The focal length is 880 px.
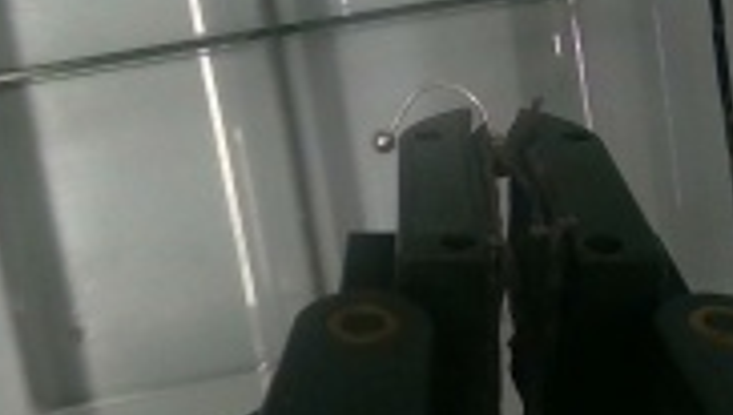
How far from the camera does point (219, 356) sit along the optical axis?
0.538 feet

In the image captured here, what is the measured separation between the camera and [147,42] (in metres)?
0.152

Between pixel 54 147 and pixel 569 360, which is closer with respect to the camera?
pixel 569 360

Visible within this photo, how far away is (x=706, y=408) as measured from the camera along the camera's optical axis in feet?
0.208

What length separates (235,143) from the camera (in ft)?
0.514

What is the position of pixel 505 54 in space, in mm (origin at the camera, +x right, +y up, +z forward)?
(25, 28, 157)

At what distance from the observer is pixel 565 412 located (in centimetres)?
7.9

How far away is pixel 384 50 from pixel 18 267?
0.075 metres

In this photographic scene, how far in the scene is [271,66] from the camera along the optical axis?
0.506 ft

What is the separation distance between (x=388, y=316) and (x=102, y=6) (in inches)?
3.95

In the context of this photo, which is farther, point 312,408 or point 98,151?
point 98,151

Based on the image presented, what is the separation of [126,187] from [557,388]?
10.1cm

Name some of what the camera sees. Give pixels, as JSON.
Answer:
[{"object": "clear box", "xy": [58, 171]}]

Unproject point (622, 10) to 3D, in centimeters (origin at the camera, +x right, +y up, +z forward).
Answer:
(4.7, 3.6, 15.6)

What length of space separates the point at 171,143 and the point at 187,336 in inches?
1.40

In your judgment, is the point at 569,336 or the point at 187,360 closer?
the point at 569,336

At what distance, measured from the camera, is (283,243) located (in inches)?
6.32

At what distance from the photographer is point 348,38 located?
15.4 cm
